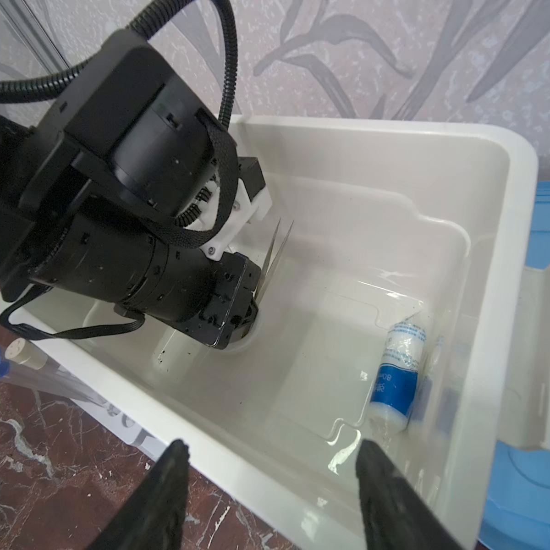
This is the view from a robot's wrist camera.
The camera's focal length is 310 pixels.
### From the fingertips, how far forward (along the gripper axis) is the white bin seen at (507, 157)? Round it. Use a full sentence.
Only counting the approach direction, the white bin seen at (507, 157) is forward of the fingertip plane by 0.13 metres.

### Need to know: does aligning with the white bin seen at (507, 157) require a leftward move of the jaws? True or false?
false

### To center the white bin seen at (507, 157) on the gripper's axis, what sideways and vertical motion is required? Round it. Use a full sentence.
To line the gripper up with the white bin seen at (507, 157) in its own frame, it should move 0.14 metres to the right and 0.06 metres up.

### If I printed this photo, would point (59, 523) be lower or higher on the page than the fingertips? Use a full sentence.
In the photo, point (59, 523) appears lower than the fingertips.

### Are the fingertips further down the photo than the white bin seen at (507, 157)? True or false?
True.

